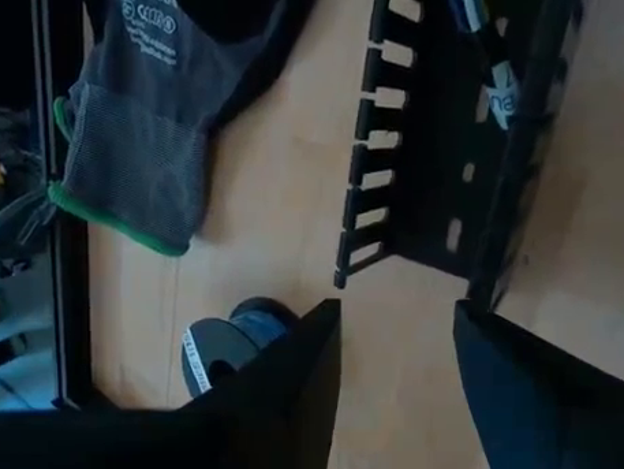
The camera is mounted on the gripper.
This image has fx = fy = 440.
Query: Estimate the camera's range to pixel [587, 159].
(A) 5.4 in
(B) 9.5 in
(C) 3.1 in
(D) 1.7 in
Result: A
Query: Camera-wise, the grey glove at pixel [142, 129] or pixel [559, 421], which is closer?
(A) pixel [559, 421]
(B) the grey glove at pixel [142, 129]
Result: A
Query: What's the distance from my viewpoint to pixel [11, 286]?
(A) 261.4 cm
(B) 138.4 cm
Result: A
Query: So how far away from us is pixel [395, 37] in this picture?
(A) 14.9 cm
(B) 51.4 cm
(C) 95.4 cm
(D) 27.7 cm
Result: A
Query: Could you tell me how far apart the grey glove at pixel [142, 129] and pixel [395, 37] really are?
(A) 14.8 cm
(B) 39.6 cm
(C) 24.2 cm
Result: A
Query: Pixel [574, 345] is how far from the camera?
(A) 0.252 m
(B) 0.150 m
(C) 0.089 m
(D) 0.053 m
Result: B
